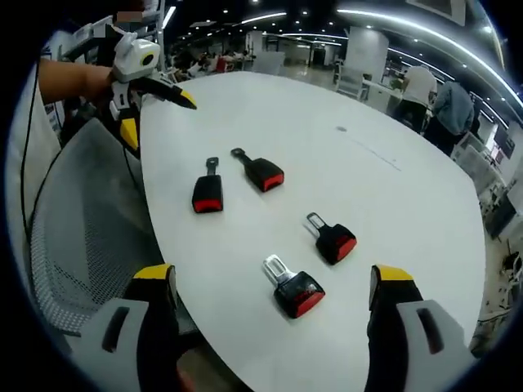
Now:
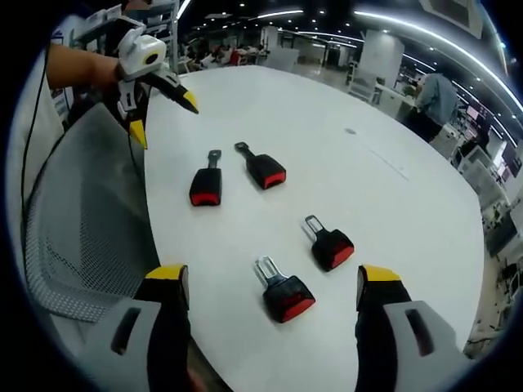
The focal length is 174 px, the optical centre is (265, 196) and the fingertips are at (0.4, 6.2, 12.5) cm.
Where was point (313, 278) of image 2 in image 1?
[320, 272]
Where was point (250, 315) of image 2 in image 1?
[261, 314]
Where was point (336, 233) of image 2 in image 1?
[338, 228]
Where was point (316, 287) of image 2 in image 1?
[324, 281]
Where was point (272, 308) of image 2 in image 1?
[284, 305]
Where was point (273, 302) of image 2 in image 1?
[285, 299]
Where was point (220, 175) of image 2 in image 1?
[220, 181]
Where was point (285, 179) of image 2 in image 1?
[283, 180]
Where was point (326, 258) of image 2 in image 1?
[331, 252]
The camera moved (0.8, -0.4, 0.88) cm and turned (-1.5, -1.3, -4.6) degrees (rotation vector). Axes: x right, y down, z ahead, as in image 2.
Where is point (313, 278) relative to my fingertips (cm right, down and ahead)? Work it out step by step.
Same point in image 1: (320, 272)
Lens distortion: too large to triangulate
Depth by eye ≈ 21.7 cm
Right of the camera ≈ 6.6 cm
Down from the camera ≈ 11.6 cm
From the fingertips = (right, down, depth) - fingertips = (6.6, 11.6, 21.7) - (0.4, 6.2, 12.5) = (6.2, 5.4, 9.2) cm
Between the fingers? no
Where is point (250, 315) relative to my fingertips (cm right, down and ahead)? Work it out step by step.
Same point in image 1: (261, 314)
Lens distortion: too large to triangulate
Depth by eye ≈ 17.8 cm
Right of the camera ≈ -1.9 cm
Down from the camera ≈ 14.8 cm
From the fingertips = (right, down, depth) - fingertips = (-1.9, 14.8, 17.8) - (0.4, 6.2, 12.5) = (-2.3, 8.6, 5.3) cm
Between the fingers? no
